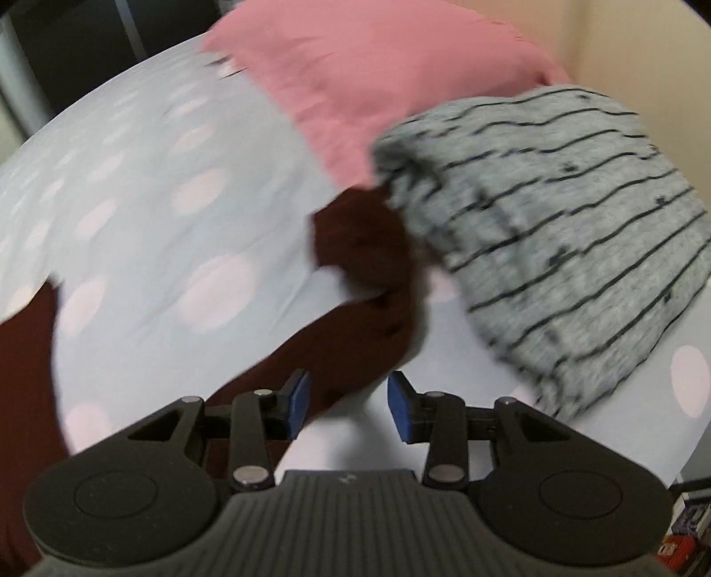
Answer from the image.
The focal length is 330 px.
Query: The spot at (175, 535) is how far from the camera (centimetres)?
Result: 3.7cm or so.
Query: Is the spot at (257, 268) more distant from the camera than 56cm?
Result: No
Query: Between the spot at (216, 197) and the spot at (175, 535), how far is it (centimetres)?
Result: About 31.9cm apart.
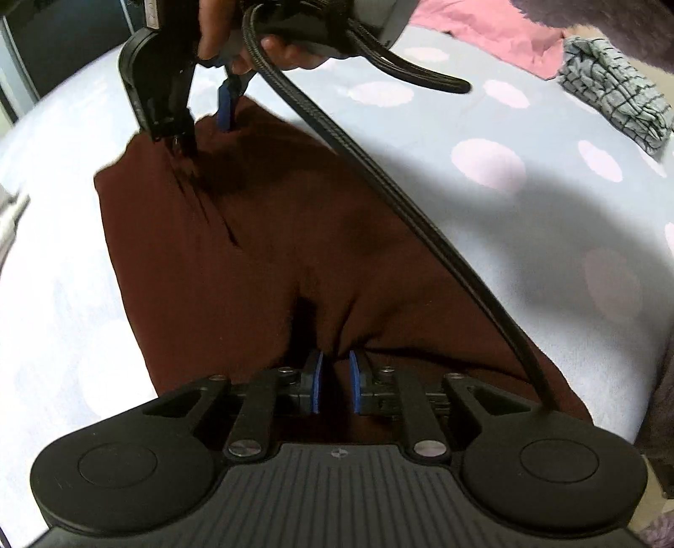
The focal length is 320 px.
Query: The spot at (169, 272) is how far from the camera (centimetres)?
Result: 16.8cm or so.
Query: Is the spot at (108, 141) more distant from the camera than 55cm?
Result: No
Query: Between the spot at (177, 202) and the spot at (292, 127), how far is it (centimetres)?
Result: About 10.7cm apart.
